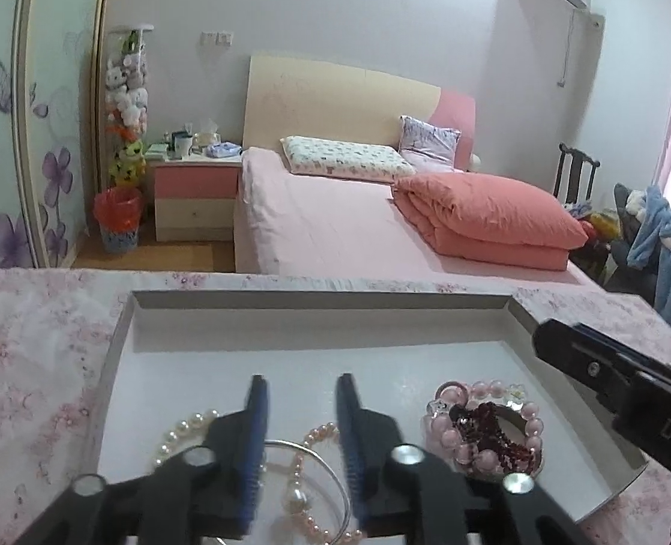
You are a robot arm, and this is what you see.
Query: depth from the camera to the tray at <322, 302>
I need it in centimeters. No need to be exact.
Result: 27 cm.
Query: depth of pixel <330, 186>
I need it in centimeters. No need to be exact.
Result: 161 cm.
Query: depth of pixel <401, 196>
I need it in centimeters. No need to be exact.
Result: 153 cm.
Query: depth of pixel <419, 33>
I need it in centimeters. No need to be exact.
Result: 192 cm.
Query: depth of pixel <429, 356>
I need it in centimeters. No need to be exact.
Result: 28 cm.
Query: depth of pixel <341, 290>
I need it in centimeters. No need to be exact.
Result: 27 cm.
